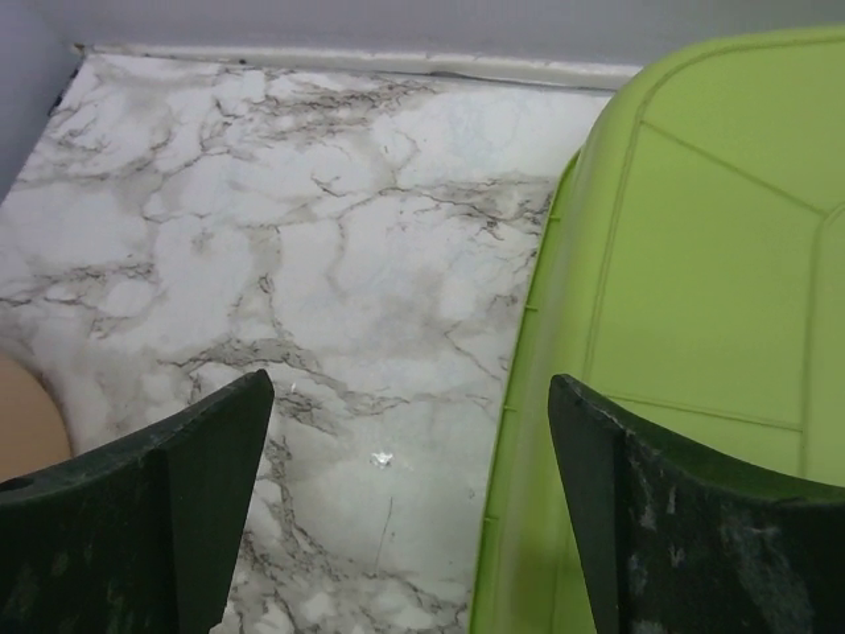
Distance the end effector must still advance to draw level with the green container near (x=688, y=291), in cm?
3.7 centimetres
How far to the side of the end effector does the green container lie, in cm?
right by 9.4 centimetres
